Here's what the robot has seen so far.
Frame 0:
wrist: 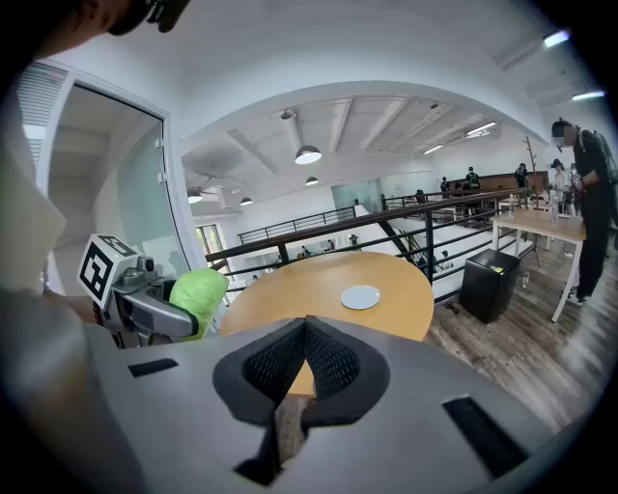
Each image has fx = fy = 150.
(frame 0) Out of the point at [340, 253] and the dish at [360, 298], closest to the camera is the dish at [360, 298].
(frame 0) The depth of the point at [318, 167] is 20.6 ft.
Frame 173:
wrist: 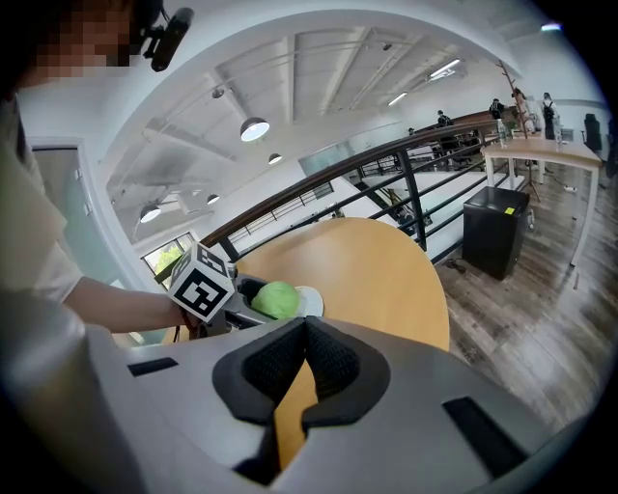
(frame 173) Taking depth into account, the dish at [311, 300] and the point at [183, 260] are 0.8 ft apart.
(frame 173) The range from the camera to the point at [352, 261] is 1.1 ft.
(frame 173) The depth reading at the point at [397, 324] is 0.6 ft.
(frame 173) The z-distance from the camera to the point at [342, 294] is 0.9 ft.
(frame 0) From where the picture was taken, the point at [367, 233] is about 16.8 ft away.
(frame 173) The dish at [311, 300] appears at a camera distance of 1.0 ft.
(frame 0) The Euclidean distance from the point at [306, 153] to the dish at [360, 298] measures 9.0 ft.
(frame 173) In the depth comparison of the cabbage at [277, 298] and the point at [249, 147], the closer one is the cabbage at [277, 298].
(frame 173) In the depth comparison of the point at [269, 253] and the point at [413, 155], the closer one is the point at [269, 253].
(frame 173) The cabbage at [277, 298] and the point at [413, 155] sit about 18.4 ft from each other.
